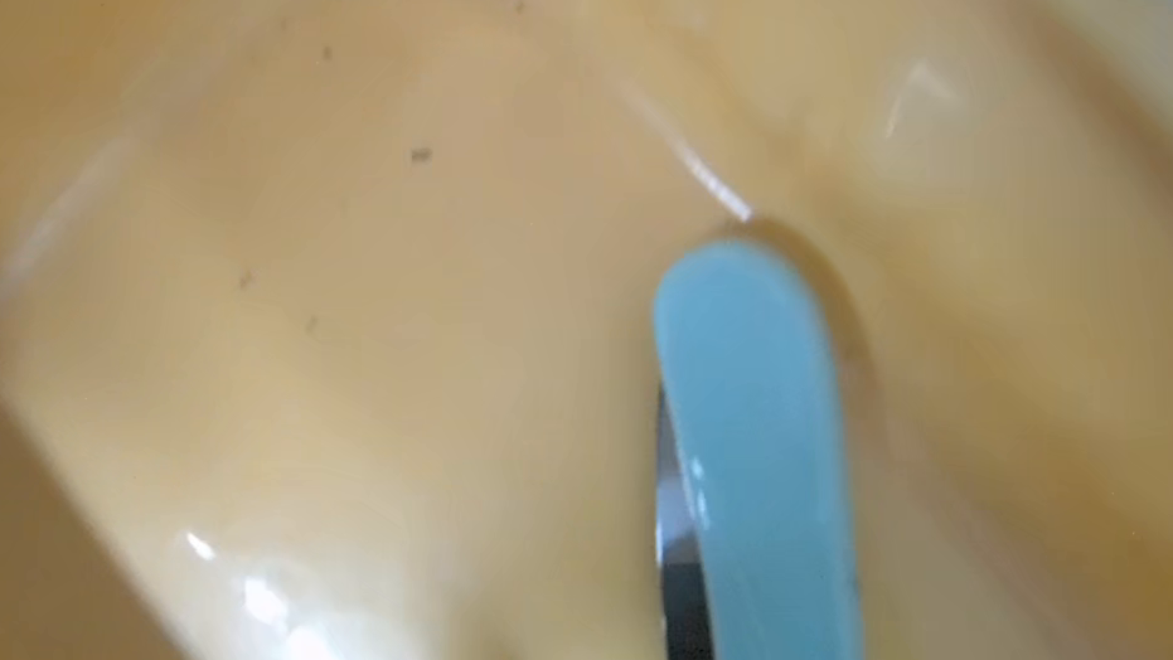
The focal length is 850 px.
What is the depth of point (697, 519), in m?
0.112
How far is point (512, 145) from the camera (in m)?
0.121
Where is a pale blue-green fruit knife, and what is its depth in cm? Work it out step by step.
Location: (750, 432)
Edge pixels: (668, 652), (861, 635)
Size in pixels = √((861 - 668)² + (652 - 635)²) = 194 px
Real size ≈ 2.5 cm
Distance from the camera = focal length × real size / size in pixels = 850 × 2.5 / 194 = 11.0 cm
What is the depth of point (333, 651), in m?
0.127
